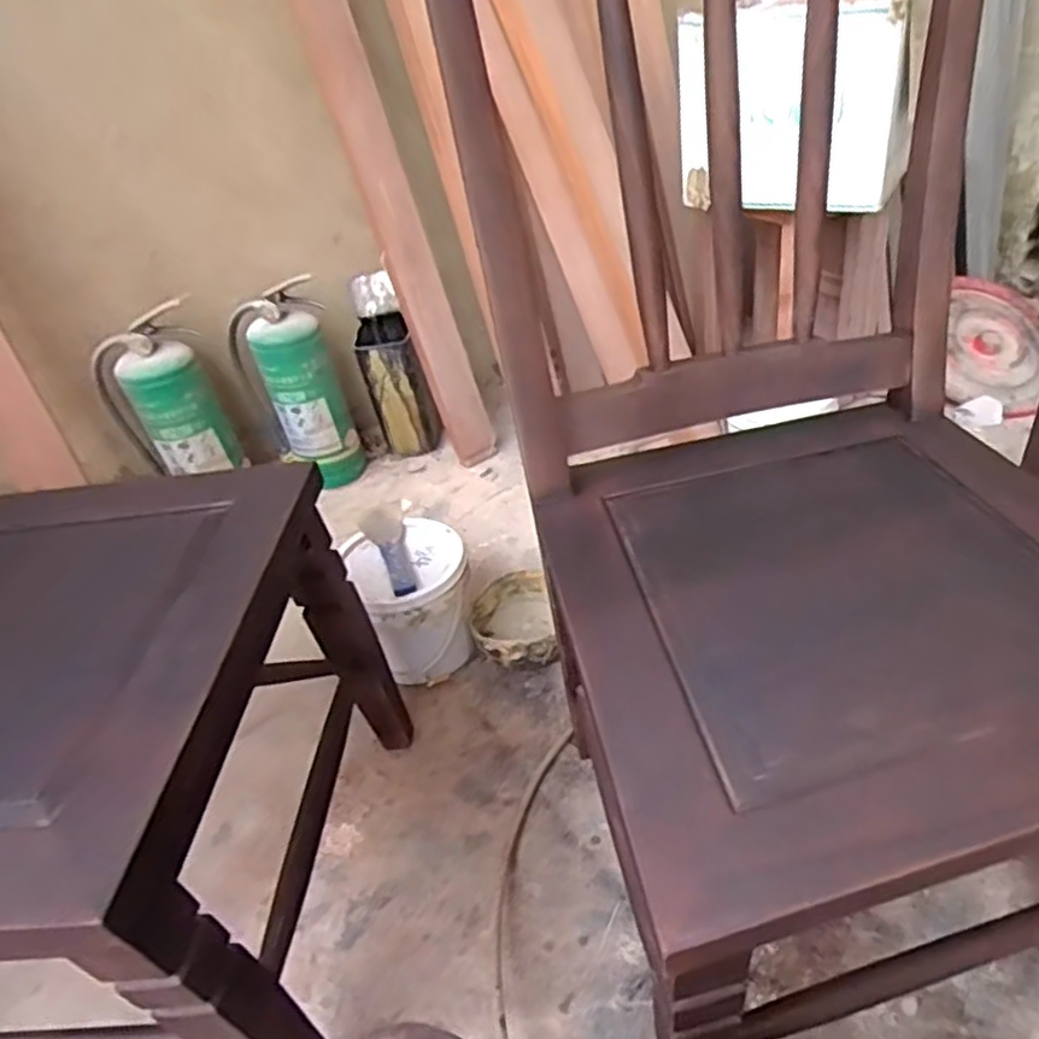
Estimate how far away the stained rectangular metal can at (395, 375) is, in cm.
153.9
